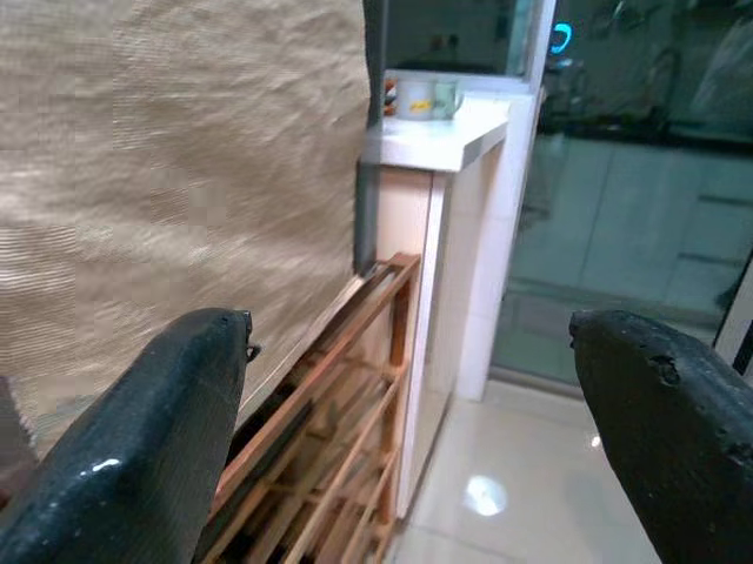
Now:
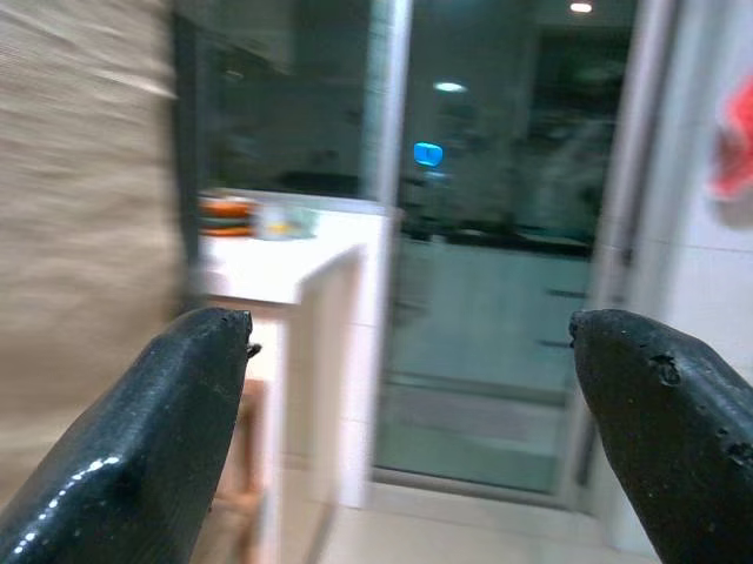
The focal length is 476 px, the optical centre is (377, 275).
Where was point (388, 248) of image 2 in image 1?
[529, 133]
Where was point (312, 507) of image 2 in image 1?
[439, 393]
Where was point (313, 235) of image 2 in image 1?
[450, 116]
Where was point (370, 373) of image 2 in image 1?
[497, 271]
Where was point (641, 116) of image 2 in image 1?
out of view
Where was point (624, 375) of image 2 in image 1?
on the gripper
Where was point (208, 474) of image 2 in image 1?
on the gripper
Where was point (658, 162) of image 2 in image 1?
out of view
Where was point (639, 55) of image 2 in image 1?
out of view
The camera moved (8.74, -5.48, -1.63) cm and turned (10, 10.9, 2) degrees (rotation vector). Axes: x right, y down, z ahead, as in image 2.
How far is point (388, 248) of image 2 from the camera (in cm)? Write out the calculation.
In image 1: (529, 133)
Lens distortion: small
Without the rotation = (529, 133) rotated by (-10, -10.9, -2) degrees = (427, 220)
Disparity in x = 427 - 388 = 39 px
Pixels from centre = 427 - 377 = 50 px
Depth = (focal length * move right - pixels from centre * move ahead) / disparity = (476 * 8.74 - 50 * (-1.63)) / 39 = (4160.24 - (-81.5)) / 39 = 4241.74 / 39 = 108.8 cm
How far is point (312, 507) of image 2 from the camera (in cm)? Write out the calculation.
In image 1: (439, 393)
Lens distortion: small
Without the rotation = (439, 393) rotated by (-10, -10.9, -2) degrees = (355, 484)
Disparity in x = 355 - 312 = 43 px
Pixels from centre = 355 - 377 = -22 px
Depth = (focal length * move right - pixels from centre * move ahead) / disparity = (476 * 8.74 - (-22) * (-1.63)) / 43 = (4160.24 - 35.86) / 43 = 4124.38 / 43 = 95.9 cm
